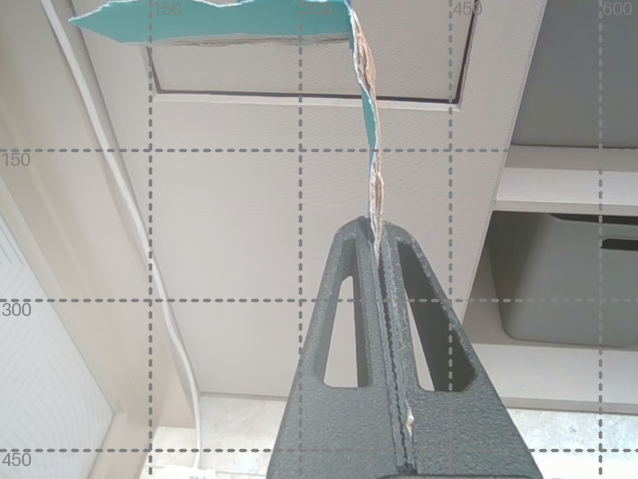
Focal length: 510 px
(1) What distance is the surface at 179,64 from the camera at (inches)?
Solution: 19.6 inches
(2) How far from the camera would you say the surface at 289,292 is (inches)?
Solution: 26.6 inches
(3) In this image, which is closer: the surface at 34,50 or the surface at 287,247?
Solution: The surface at 34,50
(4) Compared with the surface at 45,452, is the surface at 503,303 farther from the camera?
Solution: Yep
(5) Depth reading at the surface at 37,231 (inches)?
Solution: 21.0 inches
